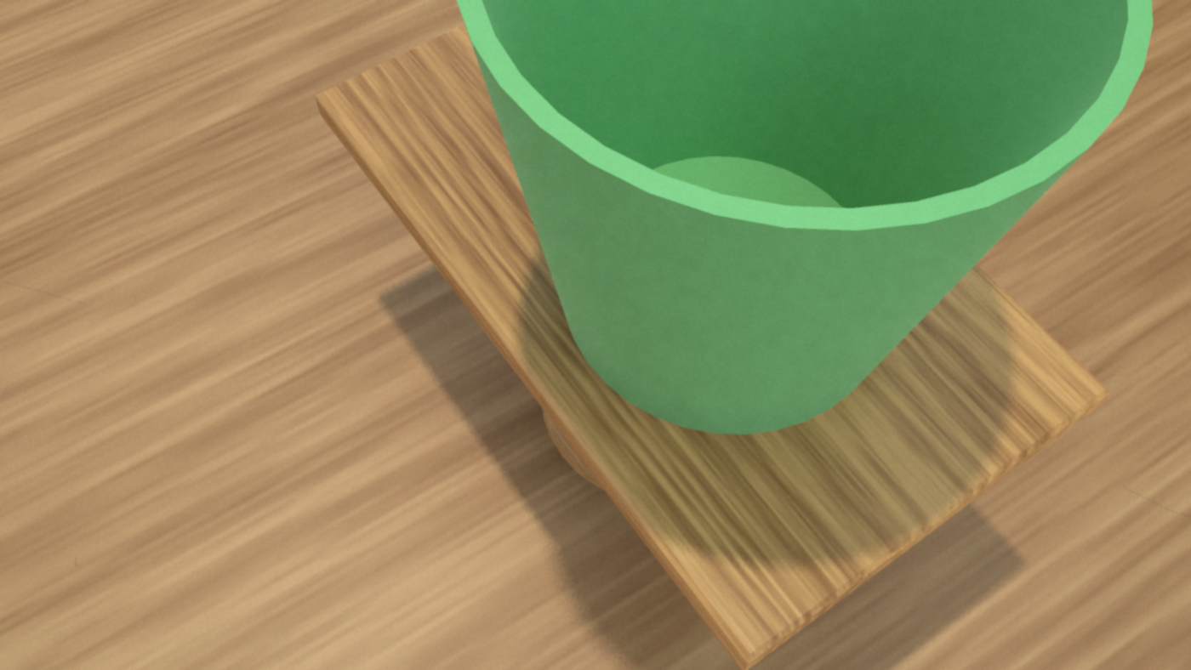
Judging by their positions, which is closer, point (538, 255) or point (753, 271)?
point (753, 271)

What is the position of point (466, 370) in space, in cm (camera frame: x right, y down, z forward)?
(-3.3, 0.9, 28.9)

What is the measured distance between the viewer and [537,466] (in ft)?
0.906

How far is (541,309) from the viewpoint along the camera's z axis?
0.214 metres

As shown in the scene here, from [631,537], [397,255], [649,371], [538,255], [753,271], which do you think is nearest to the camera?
[753,271]

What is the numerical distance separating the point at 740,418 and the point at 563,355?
3.6 centimetres

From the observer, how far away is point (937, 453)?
0.200m

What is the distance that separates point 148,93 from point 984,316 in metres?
0.247

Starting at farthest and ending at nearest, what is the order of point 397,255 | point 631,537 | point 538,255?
point 397,255 > point 631,537 > point 538,255

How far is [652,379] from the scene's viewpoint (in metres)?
0.185

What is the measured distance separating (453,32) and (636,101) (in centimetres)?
6.0

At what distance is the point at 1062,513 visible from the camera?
0.272 m

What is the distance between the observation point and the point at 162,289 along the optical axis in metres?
0.300

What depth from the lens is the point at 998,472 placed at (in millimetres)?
199

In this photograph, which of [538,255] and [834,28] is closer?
[834,28]

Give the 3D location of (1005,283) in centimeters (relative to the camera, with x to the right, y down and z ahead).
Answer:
(11.1, -1.4, 30.5)

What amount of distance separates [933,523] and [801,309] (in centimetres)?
6.8

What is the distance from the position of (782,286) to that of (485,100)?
11.9 centimetres

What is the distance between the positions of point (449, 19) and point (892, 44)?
0.189 metres

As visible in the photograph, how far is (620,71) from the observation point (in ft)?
0.666

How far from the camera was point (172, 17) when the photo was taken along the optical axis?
0.349 meters

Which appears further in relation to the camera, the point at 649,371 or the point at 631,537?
the point at 631,537

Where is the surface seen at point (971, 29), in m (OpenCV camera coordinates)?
(0.060, -0.048, 0.179)
